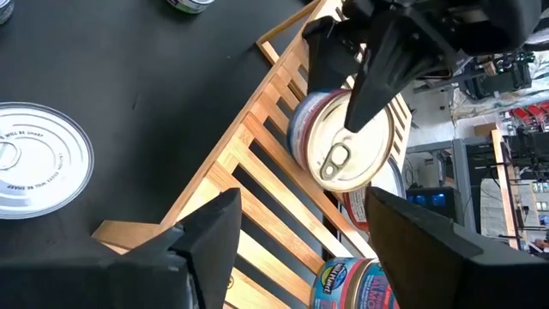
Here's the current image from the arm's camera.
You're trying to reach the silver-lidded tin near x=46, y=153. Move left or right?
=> left
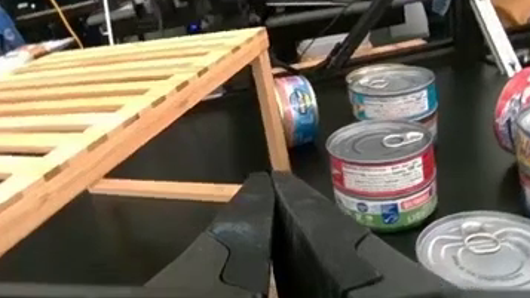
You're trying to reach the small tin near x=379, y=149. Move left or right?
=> right
